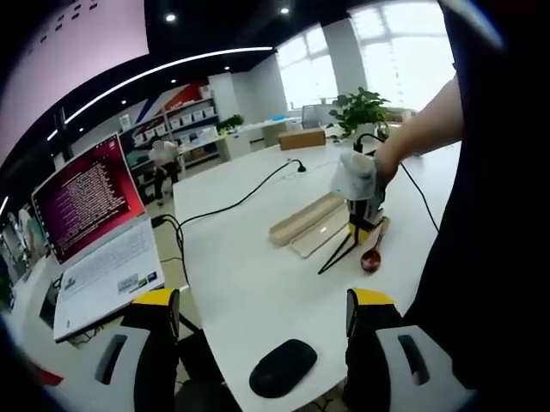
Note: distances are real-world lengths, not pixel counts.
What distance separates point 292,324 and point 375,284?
0.524 ft

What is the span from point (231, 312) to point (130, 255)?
23.1cm

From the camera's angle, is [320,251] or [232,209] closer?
[320,251]

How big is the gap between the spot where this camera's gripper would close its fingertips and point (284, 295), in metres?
0.200

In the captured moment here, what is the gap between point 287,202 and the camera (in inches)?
22.22

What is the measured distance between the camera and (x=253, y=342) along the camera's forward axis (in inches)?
8.85

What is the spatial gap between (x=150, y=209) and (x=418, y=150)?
3739 millimetres

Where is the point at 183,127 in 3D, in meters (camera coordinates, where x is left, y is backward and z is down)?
(2.582, -4.547, -2.374)

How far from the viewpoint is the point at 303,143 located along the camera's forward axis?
1088 millimetres

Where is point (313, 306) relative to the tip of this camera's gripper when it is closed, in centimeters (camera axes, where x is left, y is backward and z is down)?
(-7.2, -13.8, 11.2)

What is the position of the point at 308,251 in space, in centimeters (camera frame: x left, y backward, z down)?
(-8.0, -36.9, 9.3)

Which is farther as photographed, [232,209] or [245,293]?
[232,209]

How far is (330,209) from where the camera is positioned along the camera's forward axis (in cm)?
46.4

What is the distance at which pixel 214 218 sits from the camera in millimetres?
569

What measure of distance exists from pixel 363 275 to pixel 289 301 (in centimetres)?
14.4

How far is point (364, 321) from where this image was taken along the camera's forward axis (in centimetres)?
6.8

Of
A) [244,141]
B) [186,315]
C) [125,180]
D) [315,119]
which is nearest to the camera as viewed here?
[125,180]

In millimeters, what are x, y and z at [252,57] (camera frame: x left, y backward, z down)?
(553, -3976, -4409)

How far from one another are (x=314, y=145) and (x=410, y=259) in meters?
0.955

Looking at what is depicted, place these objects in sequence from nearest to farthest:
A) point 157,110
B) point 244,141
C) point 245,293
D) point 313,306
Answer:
1. point 313,306
2. point 245,293
3. point 244,141
4. point 157,110

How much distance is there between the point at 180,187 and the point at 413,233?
1.071 m

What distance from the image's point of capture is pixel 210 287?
335 mm

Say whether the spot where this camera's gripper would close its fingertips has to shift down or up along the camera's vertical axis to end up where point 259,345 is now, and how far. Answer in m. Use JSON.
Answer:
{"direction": "down", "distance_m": 0.159}

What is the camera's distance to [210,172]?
1.058 m

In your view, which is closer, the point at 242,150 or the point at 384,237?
the point at 384,237

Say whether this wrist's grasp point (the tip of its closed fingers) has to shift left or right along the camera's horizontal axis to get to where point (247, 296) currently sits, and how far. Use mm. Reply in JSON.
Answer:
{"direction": "left", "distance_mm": 40}

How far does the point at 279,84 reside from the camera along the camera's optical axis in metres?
3.921
